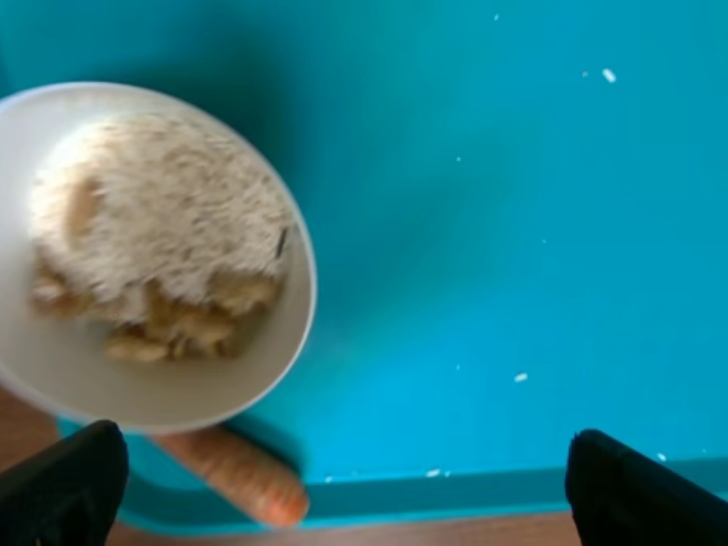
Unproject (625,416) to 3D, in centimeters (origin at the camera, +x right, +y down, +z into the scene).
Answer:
(13.3, 7.3, 25.2)

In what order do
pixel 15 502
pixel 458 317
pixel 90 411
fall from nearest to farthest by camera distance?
pixel 15 502 < pixel 90 411 < pixel 458 317

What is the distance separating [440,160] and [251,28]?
3.28 inches

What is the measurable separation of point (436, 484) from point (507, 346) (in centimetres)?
8.7

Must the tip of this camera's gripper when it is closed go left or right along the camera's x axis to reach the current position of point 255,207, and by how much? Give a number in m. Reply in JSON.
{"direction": "left", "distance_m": 0.035}

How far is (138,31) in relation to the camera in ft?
0.545

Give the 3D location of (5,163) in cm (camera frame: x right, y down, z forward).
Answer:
(-11.4, -3.5, 15.2)

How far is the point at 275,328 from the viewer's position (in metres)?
0.181

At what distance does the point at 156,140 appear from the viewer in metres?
0.164

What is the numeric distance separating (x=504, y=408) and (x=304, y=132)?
16.2 centimetres

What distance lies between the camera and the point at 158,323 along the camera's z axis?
0.579ft

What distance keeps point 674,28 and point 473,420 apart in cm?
18.4

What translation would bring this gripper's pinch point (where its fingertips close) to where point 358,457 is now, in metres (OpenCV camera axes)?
(0.001, 0.060, 0.156)

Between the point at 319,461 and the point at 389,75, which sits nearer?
the point at 389,75

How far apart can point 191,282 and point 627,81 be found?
0.177 metres

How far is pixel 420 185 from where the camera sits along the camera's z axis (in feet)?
0.641

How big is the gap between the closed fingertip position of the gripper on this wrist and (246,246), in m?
0.102

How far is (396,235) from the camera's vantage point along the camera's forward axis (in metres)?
0.203

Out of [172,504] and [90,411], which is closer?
[90,411]

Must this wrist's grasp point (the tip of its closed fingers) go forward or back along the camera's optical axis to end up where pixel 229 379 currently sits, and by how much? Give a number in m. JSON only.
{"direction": "forward", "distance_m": 0.090}

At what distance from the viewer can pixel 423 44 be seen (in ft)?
0.575

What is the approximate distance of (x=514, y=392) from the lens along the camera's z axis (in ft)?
0.788

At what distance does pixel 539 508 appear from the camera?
25.9 cm

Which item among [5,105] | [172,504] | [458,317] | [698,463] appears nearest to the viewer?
[5,105]

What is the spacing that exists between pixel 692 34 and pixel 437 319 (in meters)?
0.143

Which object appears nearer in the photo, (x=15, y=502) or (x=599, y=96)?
(x=15, y=502)

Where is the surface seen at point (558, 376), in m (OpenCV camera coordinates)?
(0.093, 0.050, 0.238)
